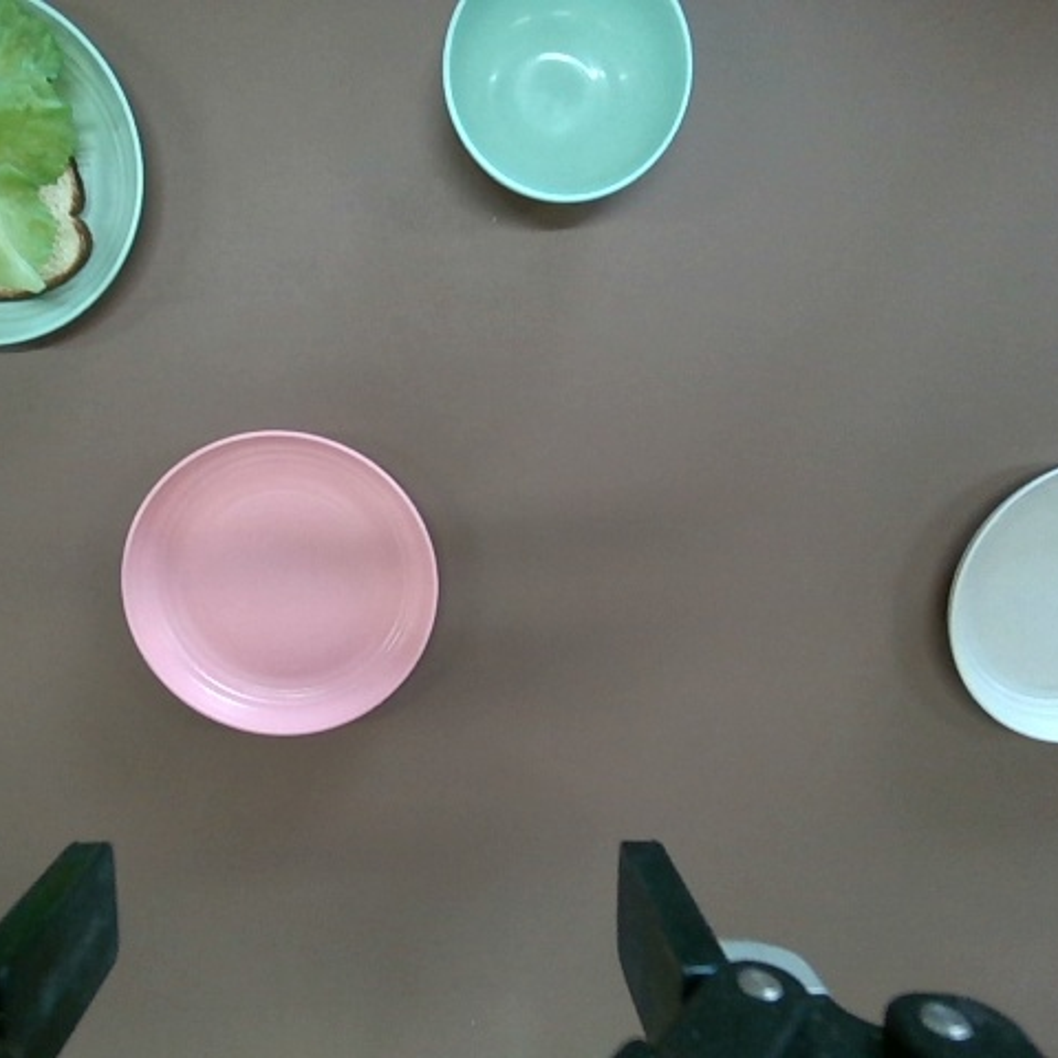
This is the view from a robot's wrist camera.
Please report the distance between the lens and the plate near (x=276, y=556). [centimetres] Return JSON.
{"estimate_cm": 55.8}
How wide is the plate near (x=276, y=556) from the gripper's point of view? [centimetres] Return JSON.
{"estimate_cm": 19.7}
